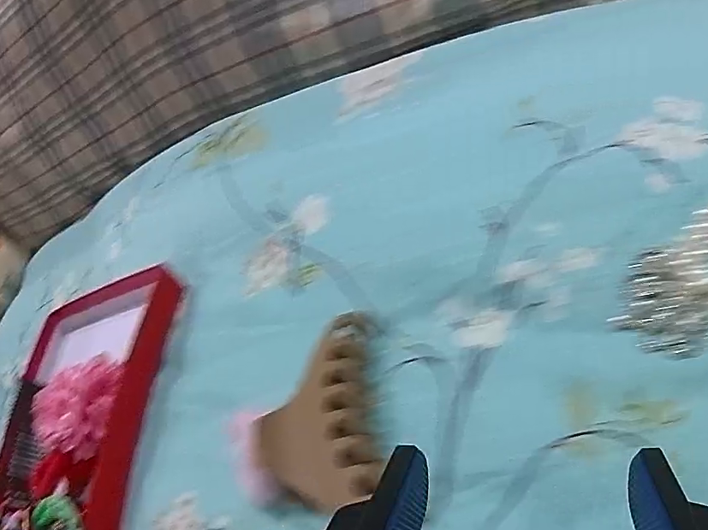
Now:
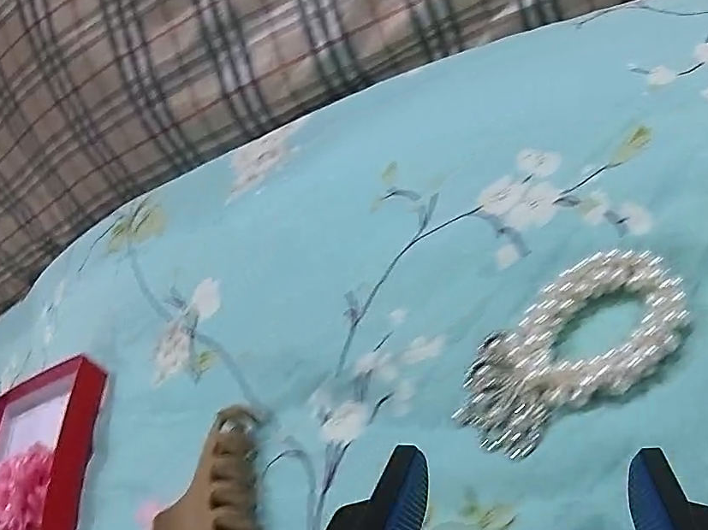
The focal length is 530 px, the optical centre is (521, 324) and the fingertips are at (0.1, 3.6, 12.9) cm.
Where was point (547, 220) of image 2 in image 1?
[694, 155]
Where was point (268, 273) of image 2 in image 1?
[387, 190]
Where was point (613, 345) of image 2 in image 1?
out of view
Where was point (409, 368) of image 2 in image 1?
[563, 277]
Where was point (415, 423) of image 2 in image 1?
[568, 328]
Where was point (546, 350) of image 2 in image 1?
out of view
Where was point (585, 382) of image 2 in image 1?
out of view
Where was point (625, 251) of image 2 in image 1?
out of view
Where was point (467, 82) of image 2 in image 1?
[594, 33]
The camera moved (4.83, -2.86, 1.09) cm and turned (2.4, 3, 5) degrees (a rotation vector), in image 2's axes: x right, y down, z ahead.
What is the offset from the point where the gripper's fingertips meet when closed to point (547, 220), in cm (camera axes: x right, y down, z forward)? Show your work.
Same point in image 1: (694, 155)
Lens distortion: too large to triangulate
Depth by eye ≈ 21.4 cm
Right of the camera = (x - centre x) × depth / focal length = (547 - 521) × 21.4 / 530 = 1.0 cm
Down from the camera = (y - centre y) × depth / focal length = (220 - 324) × 21.4 / 530 = -4.2 cm
Offset = (right, down, depth) - fingertips = (1.0, -4.2, 21.4) - (0.1, 3.6, 12.9) = (0.9, -7.8, 8.5) cm
Would closing now pinch that exact spot? no
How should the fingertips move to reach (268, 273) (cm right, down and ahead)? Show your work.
Same point in image 1: (387, 190)
Lens distortion: too large to triangulate
Depth by eye ≈ 28.6 cm
Right of the camera ≈ -14.9 cm
Down from the camera ≈ -3.0 cm
Offset = (right, down, depth) - fingertips = (-14.9, -3.0, 28.6) - (0.1, 3.6, 12.9) = (-15.0, -6.6, 15.7) cm
Would closing now pinch that exact spot? no
